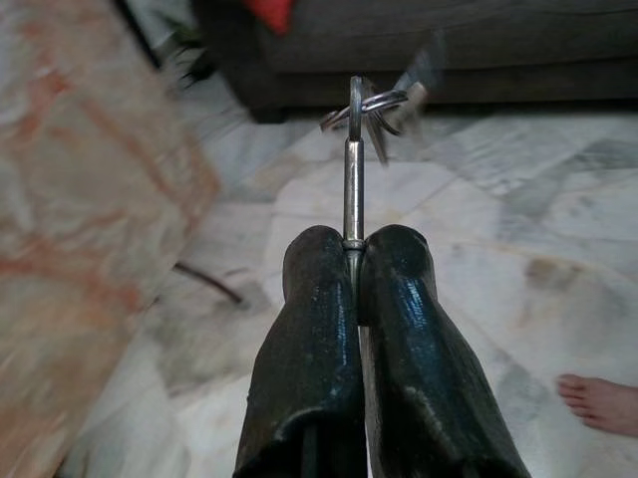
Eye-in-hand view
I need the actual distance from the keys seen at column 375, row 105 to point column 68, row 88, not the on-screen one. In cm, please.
Measured in 3D, the distance from the keys seen at column 375, row 105 to point column 68, row 88 is 71.2 cm.
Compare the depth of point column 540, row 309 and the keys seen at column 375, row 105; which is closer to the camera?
Weighing point column 540, row 309 against the keys seen at column 375, row 105 for camera distance, the nearer is the keys seen at column 375, row 105.
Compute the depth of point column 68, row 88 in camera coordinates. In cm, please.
The camera depth at point column 68, row 88 is 64.9 cm.
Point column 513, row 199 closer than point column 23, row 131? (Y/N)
N
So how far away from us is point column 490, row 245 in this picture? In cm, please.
The camera sees point column 490, row 245 at a depth of 98.6 cm.
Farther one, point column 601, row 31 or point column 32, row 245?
Of point column 601, row 31 and point column 32, row 245, the one sitting further away is point column 601, row 31.
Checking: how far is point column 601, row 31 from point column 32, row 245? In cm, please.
distance from point column 601, row 31 to point column 32, row 245 is roughly 124.7 cm
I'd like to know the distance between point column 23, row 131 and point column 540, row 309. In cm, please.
The real-world distance between point column 23, row 131 and point column 540, row 309 is approximately 99.6 cm.
